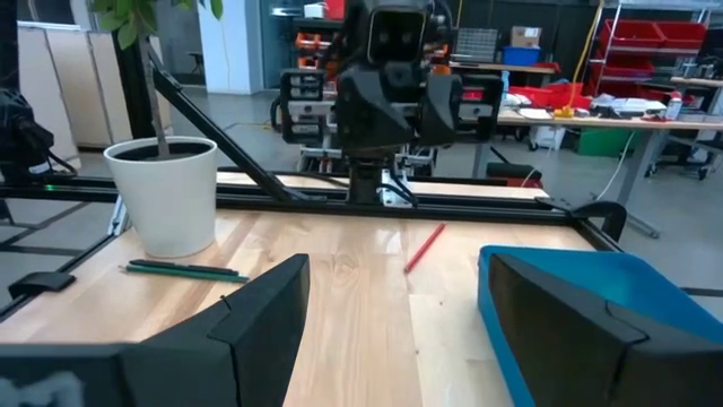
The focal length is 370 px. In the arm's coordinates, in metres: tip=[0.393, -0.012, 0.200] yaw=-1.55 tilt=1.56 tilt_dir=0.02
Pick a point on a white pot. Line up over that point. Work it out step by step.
White pot: pixel (167, 193)
Spot straight below the gripper: below the picture
Offset right in the picture ≈ -0.242 m
Offset up in the picture ≈ 0.316 m
Picture right, in the arm's axes = (cos(yaw), sin(yaw)) = (cos(-1.55), sin(-1.55)) = (0.021, -1.000)
Picture up, in the arm's axes = (-sin(yaw), cos(yaw)) = (1.000, 0.021)
Move = offset right · picture right + offset up · picture up = -0.242 · (0.021, -1.000) + 0.316 · (1.000, 0.021) = (0.311, 0.249) m
Goal = tip + move = (0.393, -0.012) + (0.311, 0.249) = (0.704, 0.237) m
Length of the move = √(0.311² + 0.249²) = 0.398 m
Lined up to begin with (within 0.02 m)? 0.398 ≥ 0.02, so no
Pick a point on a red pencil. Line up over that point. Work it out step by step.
Red pencil: pixel (424, 245)
Spot straight below the gripper: below the picture
Offset right in the picture ≈ 0.087 m
Offset up in the picture ≈ 0.385 m
Picture right, in the arm's axes = (cos(yaw), sin(yaw)) = (cos(-1.55), sin(-1.55)) = (0.021, -1.000)
Picture up, in the arm's axes = (-sin(yaw), cos(yaw)) = (1.000, 0.021)
Move = offset right · picture right + offset up · picture up = 0.087 · (0.021, -1.000) + 0.385 · (1.000, 0.021) = (0.387, -0.079) m
Goal = tip + move = (0.393, -0.012) + (0.387, -0.079) = (0.780, -0.091) m
Length of the move = √(0.387² + (-0.079)²) = 0.395 m
Lined up to begin with (within 0.02 m)? 0.395 ≥ 0.02, so no
